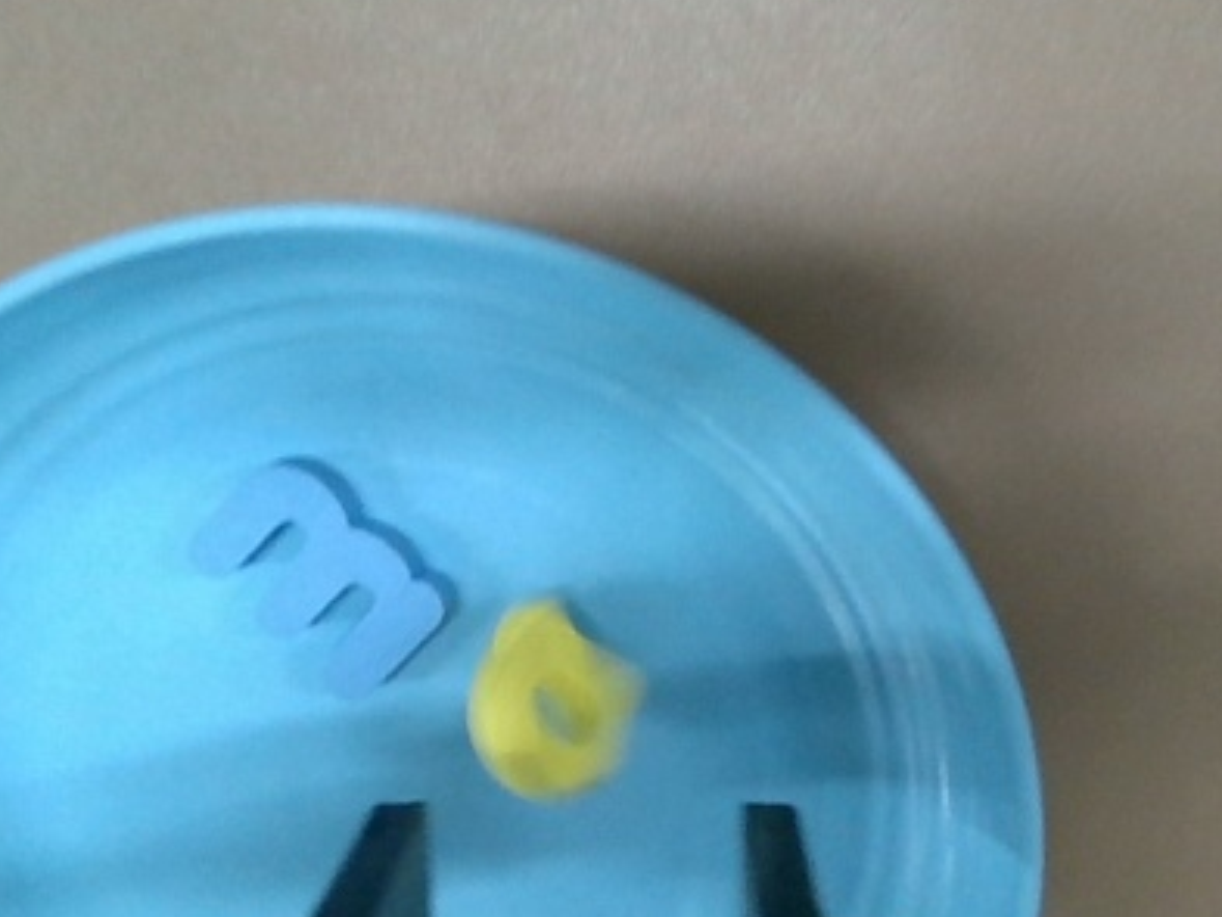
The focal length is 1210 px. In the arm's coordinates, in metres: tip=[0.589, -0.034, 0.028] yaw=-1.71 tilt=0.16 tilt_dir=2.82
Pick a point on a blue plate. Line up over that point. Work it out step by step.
Blue plate: at (29, 744)
Where the gripper would land: (593, 782)
Error right in the image: about -0.089 m
Error up in the image: about 0.006 m
Image right, in the arm's axes = (cos(yaw), sin(yaw)) = (cos(-1.71), sin(-1.71)) = (-0.139, -0.990)
Image up, in the arm's axes = (-sin(yaw), cos(yaw)) = (0.990, -0.139)
Move = error right * image right + error up * image up = -0.089 * (-0.139, -0.990) + 0.006 * (0.990, -0.139) = (0.018, 0.087) m
New position = tip + move = (0.589, -0.034) + (0.018, 0.087) = (0.607, 0.053) m
Length of the move = sqrt(0.018^2 + 0.087^2) = 0.089 m
Lined up to begin with (within 0.02 m)? 0.089 >= 0.02, so no
